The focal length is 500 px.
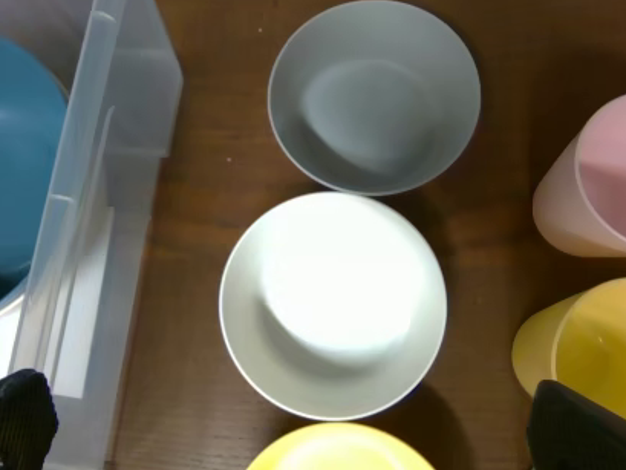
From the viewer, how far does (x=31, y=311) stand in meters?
0.178

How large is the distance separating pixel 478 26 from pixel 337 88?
0.103 metres

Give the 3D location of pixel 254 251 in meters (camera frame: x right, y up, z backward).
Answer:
(-0.034, -0.010, -0.282)

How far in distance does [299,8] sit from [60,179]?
0.228 m

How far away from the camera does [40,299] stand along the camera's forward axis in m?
0.181

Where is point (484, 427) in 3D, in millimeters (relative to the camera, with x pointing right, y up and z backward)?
(98, -111, -290)

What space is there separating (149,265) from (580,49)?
0.313 metres

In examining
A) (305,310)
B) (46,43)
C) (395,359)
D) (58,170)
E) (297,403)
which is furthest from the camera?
(46,43)

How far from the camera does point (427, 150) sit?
309 mm

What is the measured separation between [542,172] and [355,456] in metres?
0.206

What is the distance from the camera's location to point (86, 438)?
11.75 inches

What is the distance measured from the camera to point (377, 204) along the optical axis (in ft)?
0.883

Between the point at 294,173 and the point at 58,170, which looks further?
the point at 294,173

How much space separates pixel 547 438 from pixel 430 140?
0.802ft

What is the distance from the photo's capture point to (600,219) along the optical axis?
0.750 feet

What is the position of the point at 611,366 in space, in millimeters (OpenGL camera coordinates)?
(166, -73, -285)

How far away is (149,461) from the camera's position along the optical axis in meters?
0.296

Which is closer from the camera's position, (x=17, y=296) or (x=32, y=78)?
(x=17, y=296)

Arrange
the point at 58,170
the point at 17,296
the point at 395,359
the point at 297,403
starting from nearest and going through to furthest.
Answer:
the point at 58,170 < the point at 17,296 < the point at 297,403 < the point at 395,359

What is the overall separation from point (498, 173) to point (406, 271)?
9.1cm

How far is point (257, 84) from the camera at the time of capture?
1.109 feet

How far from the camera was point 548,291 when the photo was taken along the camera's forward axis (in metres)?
0.303

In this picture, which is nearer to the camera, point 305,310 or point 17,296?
point 17,296
